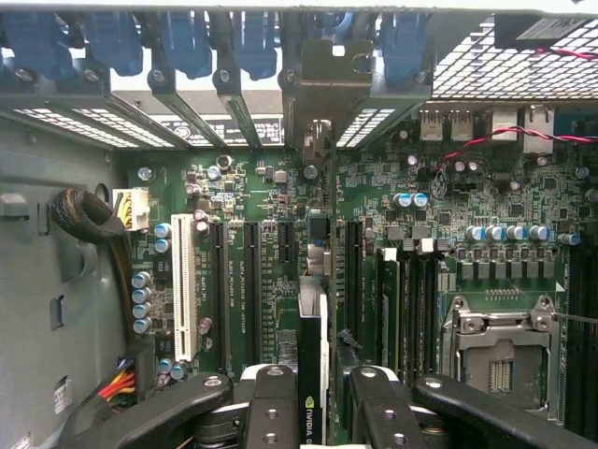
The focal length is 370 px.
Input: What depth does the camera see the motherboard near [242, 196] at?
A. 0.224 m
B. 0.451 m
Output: A.
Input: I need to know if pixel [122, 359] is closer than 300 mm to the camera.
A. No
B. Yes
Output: B.
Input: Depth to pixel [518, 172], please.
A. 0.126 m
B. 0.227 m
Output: B.
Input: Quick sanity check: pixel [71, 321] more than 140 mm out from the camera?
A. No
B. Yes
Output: B.
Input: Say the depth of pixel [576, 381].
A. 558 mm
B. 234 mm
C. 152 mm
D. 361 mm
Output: B.
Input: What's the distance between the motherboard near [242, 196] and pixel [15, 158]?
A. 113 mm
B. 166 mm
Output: A.
